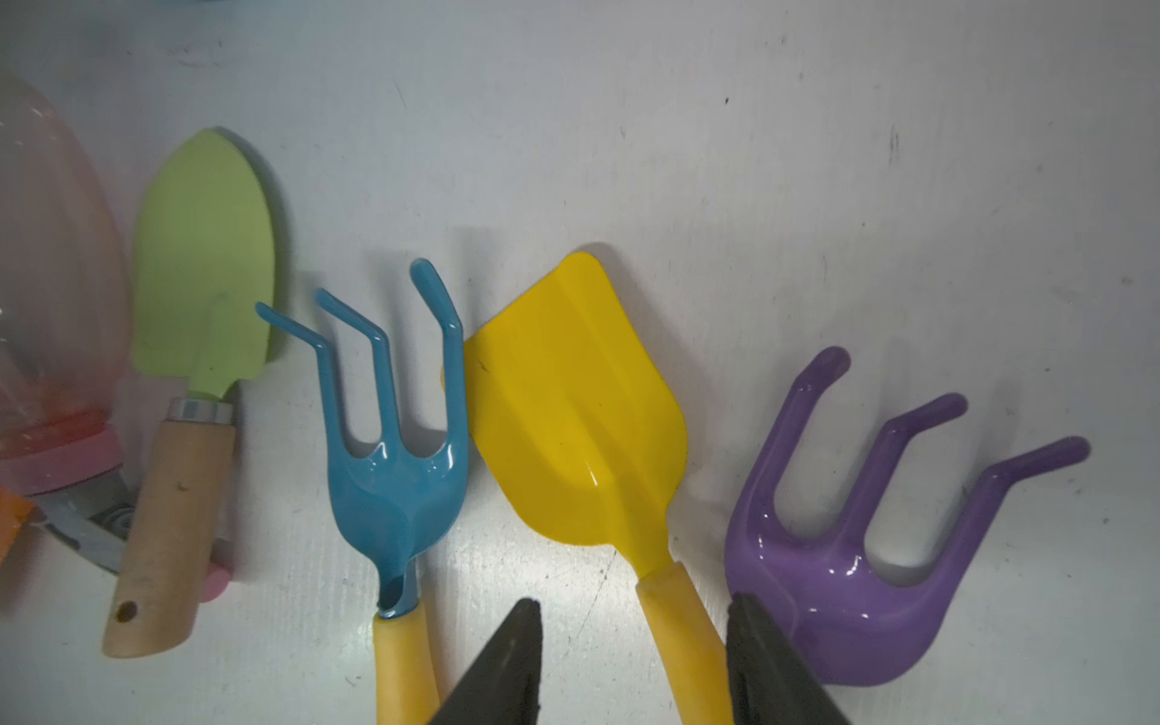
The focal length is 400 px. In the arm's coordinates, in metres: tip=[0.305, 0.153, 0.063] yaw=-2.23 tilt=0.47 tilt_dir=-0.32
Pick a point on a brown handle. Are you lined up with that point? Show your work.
Brown handle: pixel (191, 457)
Where the gripper would land: (625, 536)
Offset right in the image ≈ -0.172 m
Offset up in the image ≈ 0.018 m
Image right, in the arm's axes = (cos(yaw), sin(yaw)) = (cos(-2.23), sin(-2.23)) = (-0.612, -0.790)
Image up, in the arm's axes = (-sin(yaw), cos(yaw)) = (0.790, -0.612)
Move = offset right × image right + offset up × image up = -0.172 × (-0.612, -0.790) + 0.018 × (0.790, -0.612) = (0.119, 0.125) m
New position = tip + move = (0.305, 0.153) + (0.119, 0.125) = (0.424, 0.278) m
Distance to move = √(0.119² + 0.125²) = 0.173 m
Lined up (within 0.02 m)? 0.173 ≥ 0.02, so no
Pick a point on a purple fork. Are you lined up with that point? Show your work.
Purple fork: pixel (860, 625)
Where the gripper would land: (625, 536)
Offset right in the image ≈ 0.075 m
Offset up in the image ≈ -0.023 m
Image right, in the arm's axes = (cos(yaw), sin(yaw)) = (cos(-2.23), sin(-2.23)) = (-0.612, -0.790)
Image up, in the arm's axes = (-sin(yaw), cos(yaw)) = (0.790, -0.612)
Move = offset right × image right + offset up × image up = 0.075 × (-0.612, -0.790) + (-0.023) × (0.790, -0.612) = (-0.064, -0.045) m
New position = tip + move = (0.305, 0.153) + (-0.064, -0.045) = (0.241, 0.108) m
Distance to move = √((-0.064)² + (-0.045)²) = 0.078 m
Lined up (within 0.02 m)? 0.078 ≥ 0.02, so no
